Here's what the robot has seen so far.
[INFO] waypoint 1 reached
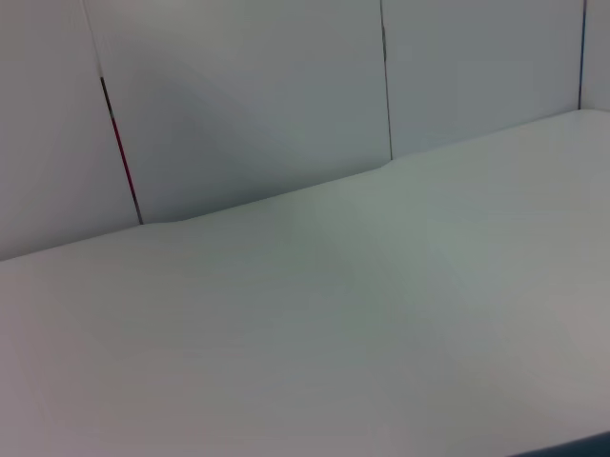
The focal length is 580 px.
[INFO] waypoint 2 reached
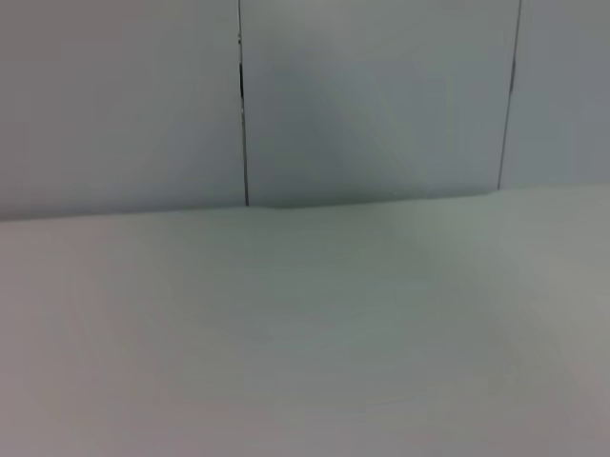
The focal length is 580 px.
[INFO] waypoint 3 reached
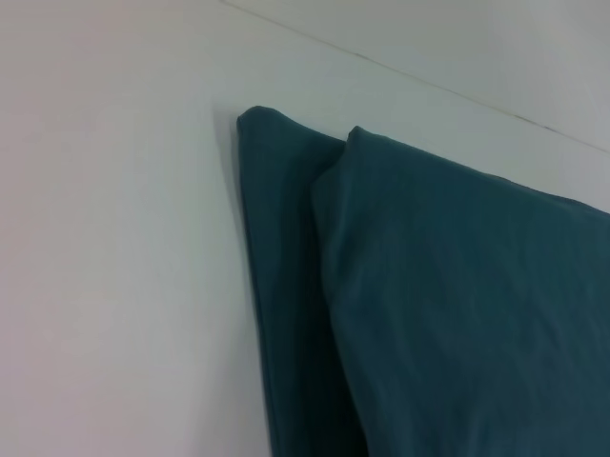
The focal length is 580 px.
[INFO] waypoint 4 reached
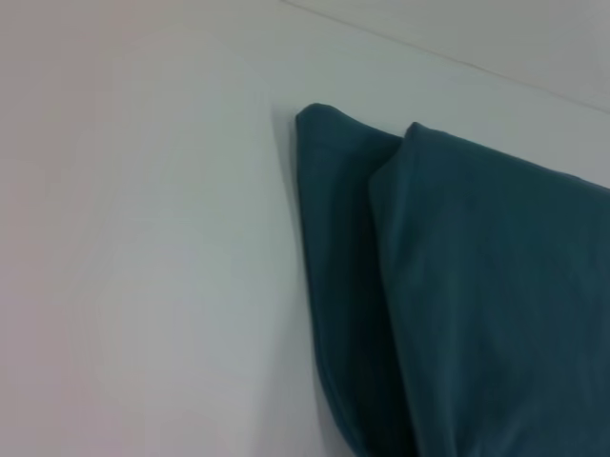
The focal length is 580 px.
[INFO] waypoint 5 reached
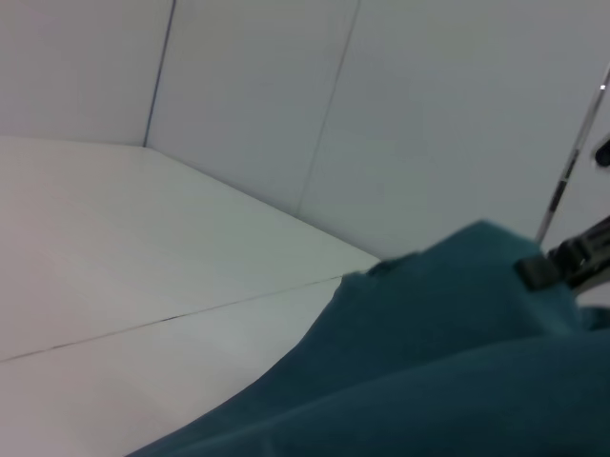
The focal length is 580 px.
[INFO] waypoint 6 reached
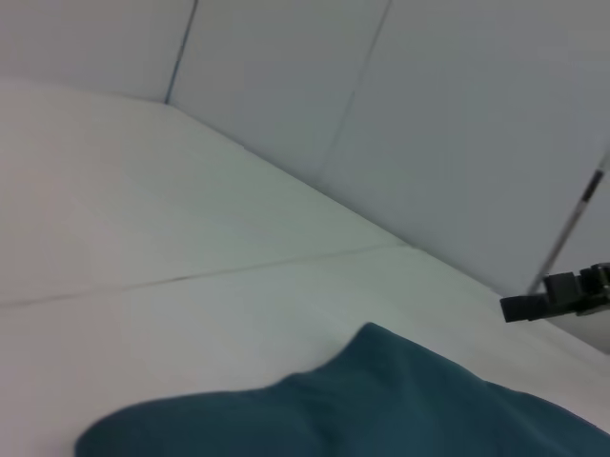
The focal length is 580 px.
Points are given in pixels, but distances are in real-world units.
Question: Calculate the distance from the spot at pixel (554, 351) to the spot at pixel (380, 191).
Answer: About 34.6cm, straight-line.

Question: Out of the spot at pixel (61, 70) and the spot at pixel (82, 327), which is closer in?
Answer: Closer: the spot at pixel (82, 327)

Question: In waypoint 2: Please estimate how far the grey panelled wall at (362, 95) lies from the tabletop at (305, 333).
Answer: The distance is about 43.5cm.

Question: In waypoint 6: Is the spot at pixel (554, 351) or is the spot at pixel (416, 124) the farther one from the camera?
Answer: It would be the spot at pixel (416, 124).

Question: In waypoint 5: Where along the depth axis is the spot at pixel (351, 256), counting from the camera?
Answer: Somewhere near 87.4cm.

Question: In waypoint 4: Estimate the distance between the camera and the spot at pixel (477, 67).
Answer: That's 38.8cm.

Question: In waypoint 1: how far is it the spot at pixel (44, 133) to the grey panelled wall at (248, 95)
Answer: Just about 26.6cm.

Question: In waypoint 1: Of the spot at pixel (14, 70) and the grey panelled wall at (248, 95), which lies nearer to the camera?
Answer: Looks like the spot at pixel (14, 70).

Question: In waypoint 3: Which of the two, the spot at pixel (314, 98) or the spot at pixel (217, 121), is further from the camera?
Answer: That would be the spot at pixel (314, 98).

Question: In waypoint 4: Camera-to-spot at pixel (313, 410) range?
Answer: Looks like 21.0cm.

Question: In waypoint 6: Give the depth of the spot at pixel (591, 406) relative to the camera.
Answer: The spot at pixel (591, 406) sits about 57.0cm away.

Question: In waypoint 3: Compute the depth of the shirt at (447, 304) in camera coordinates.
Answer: 27.1cm from the camera.

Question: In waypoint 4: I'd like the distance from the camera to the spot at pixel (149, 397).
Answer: Looks like 19.0cm.

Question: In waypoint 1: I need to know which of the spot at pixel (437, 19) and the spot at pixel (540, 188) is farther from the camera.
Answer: Probably the spot at pixel (437, 19).

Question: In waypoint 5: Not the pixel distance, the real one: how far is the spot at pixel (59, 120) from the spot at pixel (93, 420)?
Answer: I get 77.9cm.

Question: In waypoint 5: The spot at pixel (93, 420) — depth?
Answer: About 36.6cm from the camera.

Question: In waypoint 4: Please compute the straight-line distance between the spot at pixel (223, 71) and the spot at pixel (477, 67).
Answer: The distance is about 18.8cm.

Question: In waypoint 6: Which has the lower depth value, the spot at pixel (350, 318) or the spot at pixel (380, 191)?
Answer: That's the spot at pixel (350, 318).

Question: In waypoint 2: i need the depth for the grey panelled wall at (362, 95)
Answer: I'd estimate 82.7cm.

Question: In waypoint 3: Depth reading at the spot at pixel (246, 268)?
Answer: 23.6cm, roughly.

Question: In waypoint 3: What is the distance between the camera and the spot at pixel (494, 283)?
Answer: Depth: 29.8cm.

